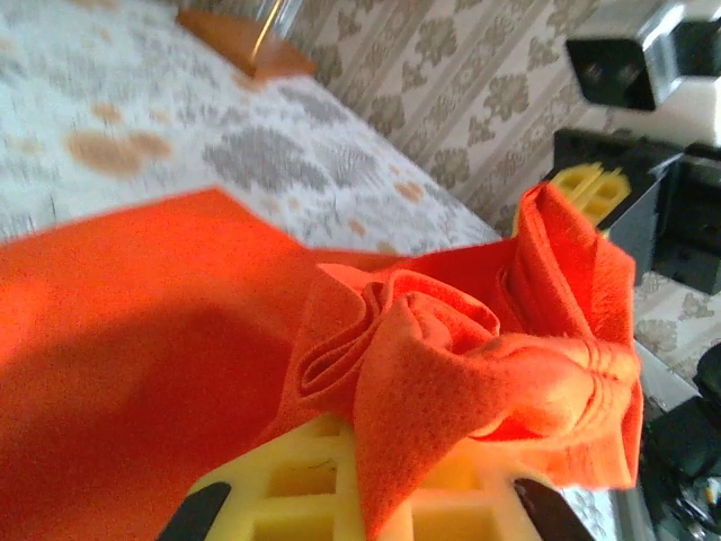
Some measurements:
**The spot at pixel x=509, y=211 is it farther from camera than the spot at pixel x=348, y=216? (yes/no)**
Yes

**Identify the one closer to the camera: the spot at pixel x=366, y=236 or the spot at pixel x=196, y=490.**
The spot at pixel x=196, y=490

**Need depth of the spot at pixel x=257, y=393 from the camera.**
7.9 in

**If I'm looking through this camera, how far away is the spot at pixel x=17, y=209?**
8.6 in

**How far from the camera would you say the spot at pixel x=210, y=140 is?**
15.0 in

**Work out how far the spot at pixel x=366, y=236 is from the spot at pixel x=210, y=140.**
6.4 in

